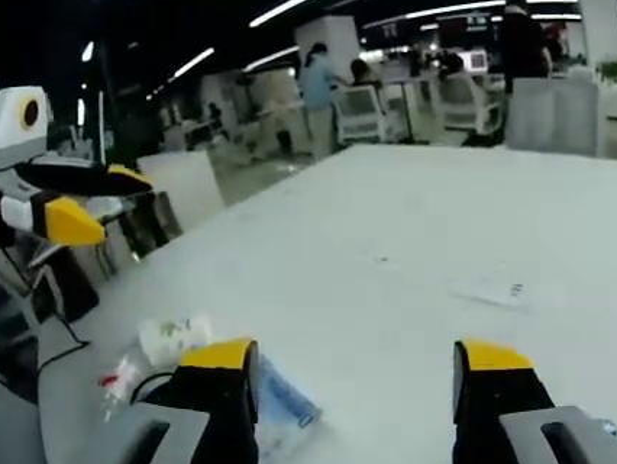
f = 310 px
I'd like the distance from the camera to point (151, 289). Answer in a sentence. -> The z-distance from the camera to point (151, 289) is 21.2 inches.
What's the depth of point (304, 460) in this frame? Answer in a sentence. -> Point (304, 460) sits 8.4 inches from the camera.
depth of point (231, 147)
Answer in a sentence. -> The z-distance from the camera to point (231, 147) is 190.5 inches.
